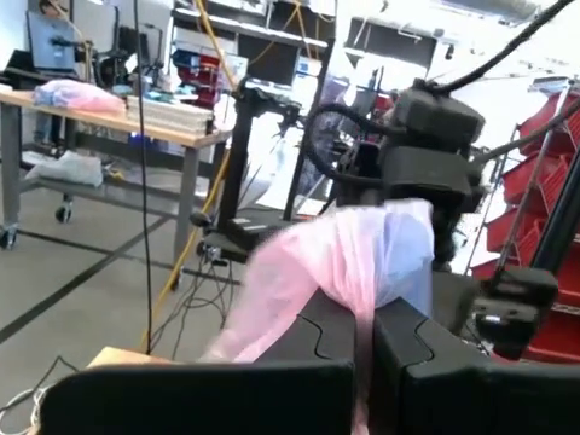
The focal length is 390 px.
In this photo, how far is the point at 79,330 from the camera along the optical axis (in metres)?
2.157

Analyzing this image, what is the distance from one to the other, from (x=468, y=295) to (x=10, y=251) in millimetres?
3222

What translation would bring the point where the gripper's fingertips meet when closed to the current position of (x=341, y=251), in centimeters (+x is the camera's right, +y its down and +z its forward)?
(-0.7, -1.2, -2.0)

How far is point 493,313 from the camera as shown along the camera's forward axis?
9.58 inches

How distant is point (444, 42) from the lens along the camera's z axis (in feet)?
14.527

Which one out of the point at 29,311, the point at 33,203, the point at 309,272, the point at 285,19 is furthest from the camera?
the point at 285,19

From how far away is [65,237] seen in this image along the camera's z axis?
3073mm

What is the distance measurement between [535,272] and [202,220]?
3.298 ft

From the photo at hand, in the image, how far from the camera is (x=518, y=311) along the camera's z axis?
0.793 feet

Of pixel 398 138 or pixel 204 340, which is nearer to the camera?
pixel 398 138

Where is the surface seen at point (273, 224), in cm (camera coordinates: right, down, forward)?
(-4.5, 2.0, 114.6)

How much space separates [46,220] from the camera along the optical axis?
10.712 ft

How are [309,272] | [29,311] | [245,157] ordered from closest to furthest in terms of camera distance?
[309,272] → [245,157] → [29,311]

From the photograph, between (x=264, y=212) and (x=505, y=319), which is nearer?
(x=505, y=319)

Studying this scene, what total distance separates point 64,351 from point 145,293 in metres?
0.662

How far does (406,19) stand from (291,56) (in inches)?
60.92

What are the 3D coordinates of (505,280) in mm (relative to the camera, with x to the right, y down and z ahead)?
(137, 40, 238)

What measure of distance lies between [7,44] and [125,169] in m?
2.299

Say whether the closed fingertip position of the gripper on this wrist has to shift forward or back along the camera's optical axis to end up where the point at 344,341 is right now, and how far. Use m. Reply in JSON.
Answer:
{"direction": "back", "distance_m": 0.043}

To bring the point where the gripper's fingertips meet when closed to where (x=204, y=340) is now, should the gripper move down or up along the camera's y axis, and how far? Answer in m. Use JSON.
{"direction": "down", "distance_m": 0.674}

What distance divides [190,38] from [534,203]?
4.747m

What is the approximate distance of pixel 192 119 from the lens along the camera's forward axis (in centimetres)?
241.4

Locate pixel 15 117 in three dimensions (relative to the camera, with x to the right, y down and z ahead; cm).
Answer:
(-174.7, -63.5, 262.2)

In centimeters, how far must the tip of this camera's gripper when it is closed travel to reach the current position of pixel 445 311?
13.7

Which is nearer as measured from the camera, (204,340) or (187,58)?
(204,340)

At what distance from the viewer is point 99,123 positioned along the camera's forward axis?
2331 millimetres

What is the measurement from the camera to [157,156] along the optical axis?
10.106 ft
